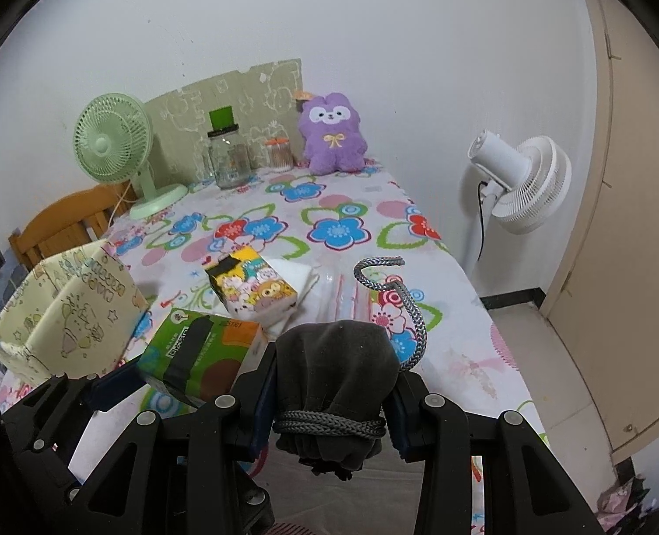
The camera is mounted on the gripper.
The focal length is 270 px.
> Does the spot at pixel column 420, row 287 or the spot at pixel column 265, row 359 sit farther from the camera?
the spot at pixel column 420, row 287
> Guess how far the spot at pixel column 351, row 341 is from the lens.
8.7 centimetres
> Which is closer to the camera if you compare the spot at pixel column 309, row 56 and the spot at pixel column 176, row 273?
the spot at pixel column 176, row 273
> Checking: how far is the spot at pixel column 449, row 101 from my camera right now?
58.1 centimetres
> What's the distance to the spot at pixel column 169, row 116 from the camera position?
54.9 centimetres
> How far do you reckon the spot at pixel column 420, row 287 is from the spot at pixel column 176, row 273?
29.6 centimetres
